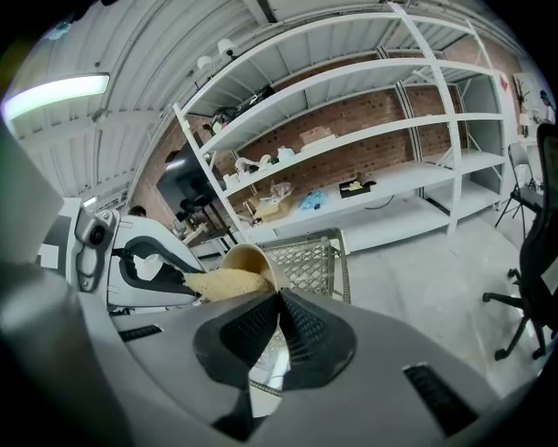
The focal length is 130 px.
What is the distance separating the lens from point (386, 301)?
0.646m

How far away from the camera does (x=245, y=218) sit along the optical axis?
1.241 meters

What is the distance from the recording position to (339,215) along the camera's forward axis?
144.1 cm

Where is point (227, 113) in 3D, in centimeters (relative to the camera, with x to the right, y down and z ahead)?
(-40.1, -81.1, 77.7)

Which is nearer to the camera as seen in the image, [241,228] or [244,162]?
[244,162]

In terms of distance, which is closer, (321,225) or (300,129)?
(300,129)

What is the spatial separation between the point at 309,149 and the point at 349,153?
71.1 cm

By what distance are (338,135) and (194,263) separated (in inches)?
58.14

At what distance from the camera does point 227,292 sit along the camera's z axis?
115mm

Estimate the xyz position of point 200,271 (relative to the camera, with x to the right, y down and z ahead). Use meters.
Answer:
(-0.087, 0.054, 0.126)

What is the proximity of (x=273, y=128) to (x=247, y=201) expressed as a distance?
0.776 m

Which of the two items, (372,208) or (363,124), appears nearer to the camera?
(363,124)

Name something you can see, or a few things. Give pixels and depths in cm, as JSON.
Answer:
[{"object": "sponge", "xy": [222, 284], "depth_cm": 11.8}]

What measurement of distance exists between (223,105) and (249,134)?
41.7cm

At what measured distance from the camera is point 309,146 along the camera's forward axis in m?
0.746

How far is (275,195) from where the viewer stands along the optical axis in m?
1.252

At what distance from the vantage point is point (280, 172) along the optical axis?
1.423m

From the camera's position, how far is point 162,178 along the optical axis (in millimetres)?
1302
